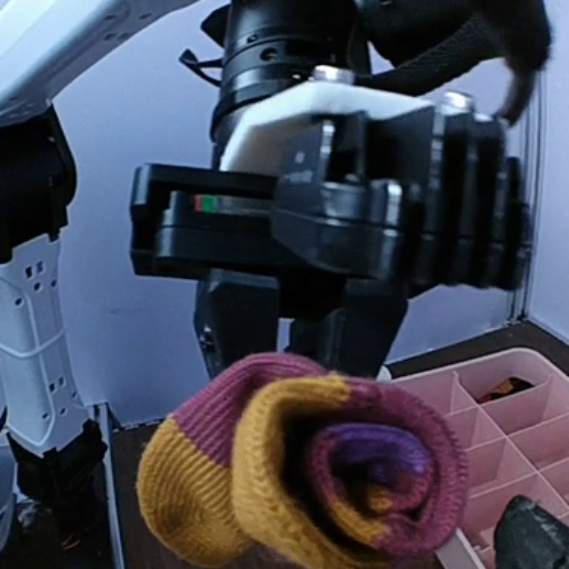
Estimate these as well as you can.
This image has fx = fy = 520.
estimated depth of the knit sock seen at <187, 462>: 0.116 meters
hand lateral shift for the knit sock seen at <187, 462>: 0.021 meters left
